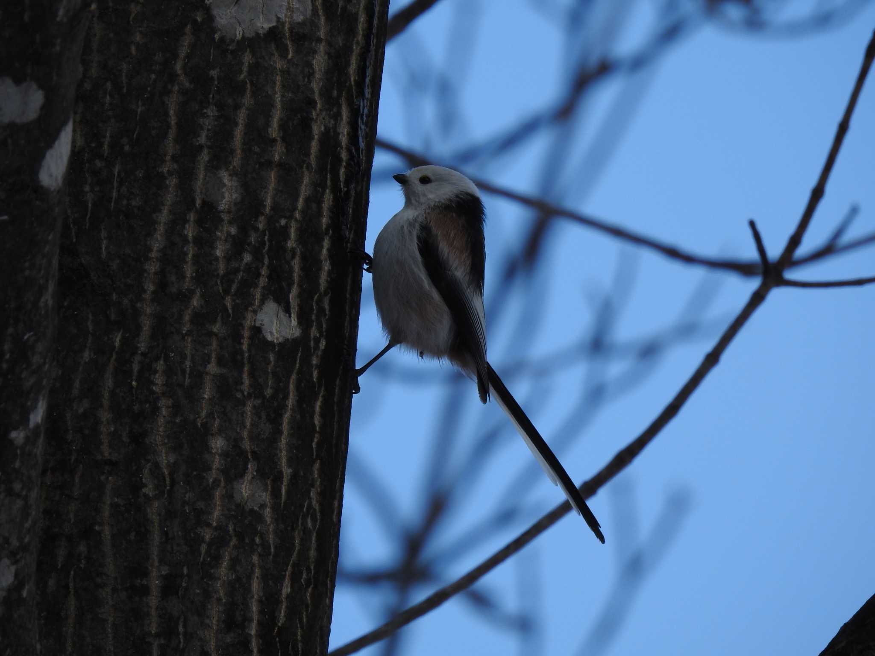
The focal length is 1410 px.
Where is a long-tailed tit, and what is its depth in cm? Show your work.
Position in the image: (448, 295)
Opposite edges: (395, 177), (603, 541)
Apparent span = √((603 − 395)² + (541 − 177)²) = 419 px
True span ≈ 13.0 cm
Distance = focal length × true span ÷ apparent span = 1410 × 13.0 ÷ 419 = 43.7 cm
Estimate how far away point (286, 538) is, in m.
0.311
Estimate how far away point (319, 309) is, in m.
0.330
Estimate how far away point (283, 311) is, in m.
0.321
